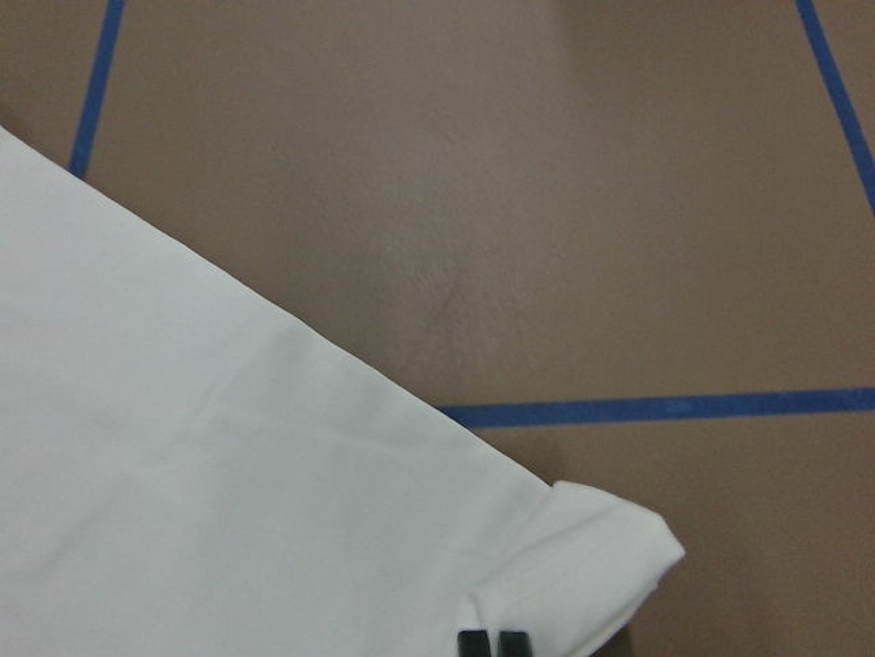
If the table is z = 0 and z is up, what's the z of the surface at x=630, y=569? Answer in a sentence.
The surface at x=630, y=569 is 5.6 cm above the table.
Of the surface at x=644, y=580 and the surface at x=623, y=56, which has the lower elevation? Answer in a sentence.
The one that's lower is the surface at x=623, y=56.
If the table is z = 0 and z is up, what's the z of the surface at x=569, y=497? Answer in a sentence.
Measured up from the table, the surface at x=569, y=497 is at 3.8 cm.
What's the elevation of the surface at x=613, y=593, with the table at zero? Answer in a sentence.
Measured up from the table, the surface at x=613, y=593 is at 5.7 cm.
